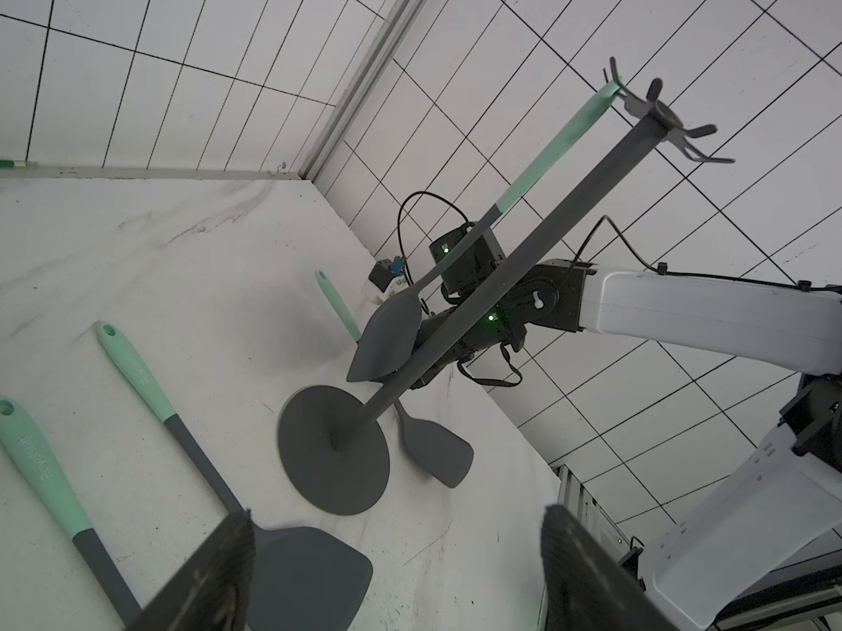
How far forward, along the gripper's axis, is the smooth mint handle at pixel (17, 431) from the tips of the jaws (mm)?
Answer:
approx. 146 mm
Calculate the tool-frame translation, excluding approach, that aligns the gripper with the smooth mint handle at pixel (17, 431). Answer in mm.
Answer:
259 mm left and 117 mm down
